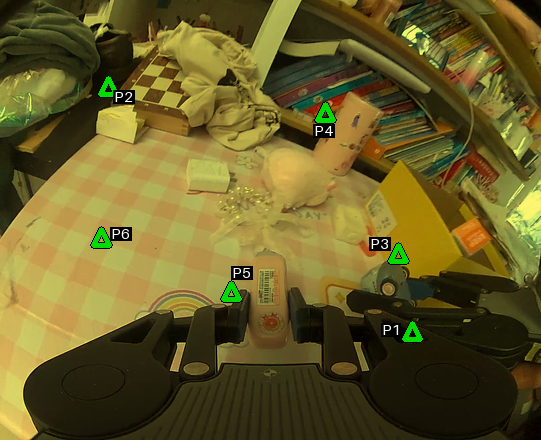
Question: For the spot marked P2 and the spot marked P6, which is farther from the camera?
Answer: The spot marked P2.

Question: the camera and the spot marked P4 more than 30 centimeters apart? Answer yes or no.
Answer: Yes.

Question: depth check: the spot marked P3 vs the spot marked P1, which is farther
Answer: The spot marked P3.

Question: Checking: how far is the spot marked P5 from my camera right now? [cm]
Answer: Approx. 23.9 centimeters.

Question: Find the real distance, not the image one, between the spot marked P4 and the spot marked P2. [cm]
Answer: Approx. 48.4 centimeters.

